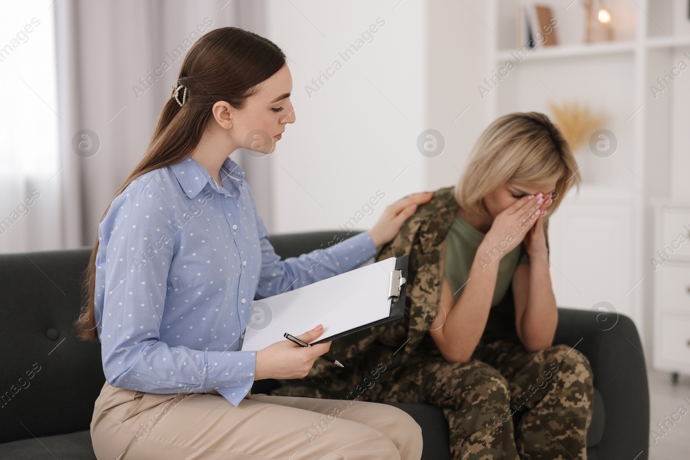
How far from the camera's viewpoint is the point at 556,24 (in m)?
3.34

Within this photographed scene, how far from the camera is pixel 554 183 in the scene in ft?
5.03

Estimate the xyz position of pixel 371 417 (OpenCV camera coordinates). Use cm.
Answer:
(5, 35, 115)

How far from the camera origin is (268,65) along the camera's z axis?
1.19 metres

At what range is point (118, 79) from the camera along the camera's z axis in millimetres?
2900

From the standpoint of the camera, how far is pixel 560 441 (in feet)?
4.56

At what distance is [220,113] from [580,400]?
3.31 feet

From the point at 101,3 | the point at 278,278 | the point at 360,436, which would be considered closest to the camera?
the point at 360,436

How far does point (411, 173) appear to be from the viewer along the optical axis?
311 cm

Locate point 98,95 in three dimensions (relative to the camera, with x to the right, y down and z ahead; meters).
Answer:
(-1.13, -0.62, 2.82)

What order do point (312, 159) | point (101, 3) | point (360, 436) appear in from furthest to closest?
point (312, 159) > point (101, 3) > point (360, 436)

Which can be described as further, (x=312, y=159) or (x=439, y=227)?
(x=312, y=159)

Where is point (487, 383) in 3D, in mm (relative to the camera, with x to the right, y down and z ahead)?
(312, 338, 1356)

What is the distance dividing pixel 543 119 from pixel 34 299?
131cm

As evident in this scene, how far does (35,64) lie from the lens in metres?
2.62

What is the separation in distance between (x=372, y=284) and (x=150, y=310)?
0.42m

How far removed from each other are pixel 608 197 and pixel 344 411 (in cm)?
230

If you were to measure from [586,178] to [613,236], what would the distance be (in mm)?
449

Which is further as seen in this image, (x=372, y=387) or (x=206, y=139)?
(x=372, y=387)

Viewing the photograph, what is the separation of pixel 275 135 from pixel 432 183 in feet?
6.44

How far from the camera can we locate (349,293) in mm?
1208

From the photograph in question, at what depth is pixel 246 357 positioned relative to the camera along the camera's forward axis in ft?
3.44

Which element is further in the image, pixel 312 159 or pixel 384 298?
pixel 312 159
